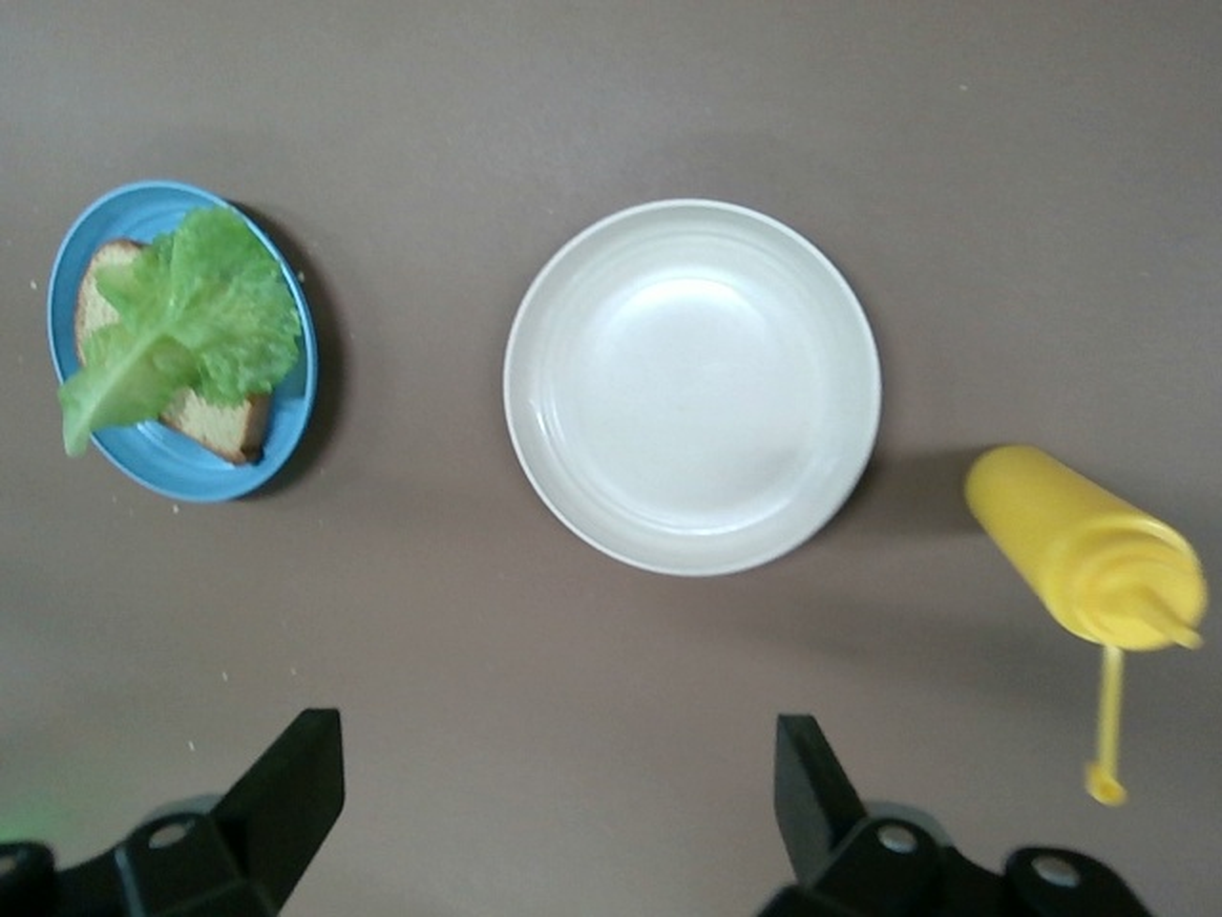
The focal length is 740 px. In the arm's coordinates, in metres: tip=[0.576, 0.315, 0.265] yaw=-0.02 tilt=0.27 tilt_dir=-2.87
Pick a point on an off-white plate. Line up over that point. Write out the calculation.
Off-white plate: at (694, 390)
Spot straight below the gripper: (711, 480)
Offset right in the image ≈ -0.010 m
Offset up in the image ≈ 0.050 m
Image right, in the arm's axes = (cos(yaw), sin(yaw)) = (cos(-0.02), sin(-0.02)) = (1.000, -0.020)
Image up, in the arm's axes = (-sin(yaw), cos(yaw)) = (0.020, 1.000)
Move = offset right * image right + offset up * image up = -0.010 * (1.000, -0.020) + 0.050 * (0.020, 1.000) = (-0.009, 0.050) m
Goal = tip + move = (0.576, 0.315) + (-0.009, 0.050) = (0.567, 0.365) m
Distance to move = sqrt((-0.009)^2 + 0.050^2) = 0.051 m
Lined up to begin with (within 0.02 m)? 0.051 >= 0.02, so no
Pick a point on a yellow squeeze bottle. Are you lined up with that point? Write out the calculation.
Yellow squeeze bottle: at (1117, 577)
Spot straight below the gripper: (711, 480)
Offset right in the image ≈ 0.148 m
Offset up in the image ≈ 0.008 m (as if seen from straight overhead; perspective puts the point's pixel below the landing spot)
Image right, in the arm's axes = (cos(yaw), sin(yaw)) = (cos(-0.02), sin(-0.02)) = (1.000, -0.020)
Image up, in the arm's axes = (-sin(yaw), cos(yaw)) = (0.020, 1.000)
Move = offset right * image right + offset up * image up = 0.148 * (1.000, -0.020) + 0.008 * (0.020, 1.000) = (0.148, 0.005) m
Goal = tip + move = (0.576, 0.315) + (0.148, 0.005) = (0.724, 0.320) m
Distance to move = sqrt(0.148^2 + 0.005^2) = 0.148 m
Lined up (within 0.02 m)? 0.148 >= 0.02, so no
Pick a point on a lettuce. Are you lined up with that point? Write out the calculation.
Lettuce: at (210, 323)
Spot straight below the gripper: (711, 480)
Offset right in the image ≈ -0.291 m
Offset up in the image ≈ 0.088 m
Image right, in the arm's axes = (cos(yaw), sin(yaw)) = (cos(-0.02), sin(-0.02)) = (1.000, -0.020)
Image up, in the arm's axes = (-sin(yaw), cos(yaw)) = (0.020, 1.000)
Move = offset right * image right + offset up * image up = -0.291 * (1.000, -0.020) + 0.088 * (0.020, 1.000) = (-0.289, 0.094) m
Goal = tip + move = (0.576, 0.315) + (-0.289, 0.094) = (0.287, 0.409) m
Distance to move = sqrt((-0.289)^2 + 0.094^2) = 0.304 m
Lined up (within 0.02 m)? 0.304 >= 0.02, so no
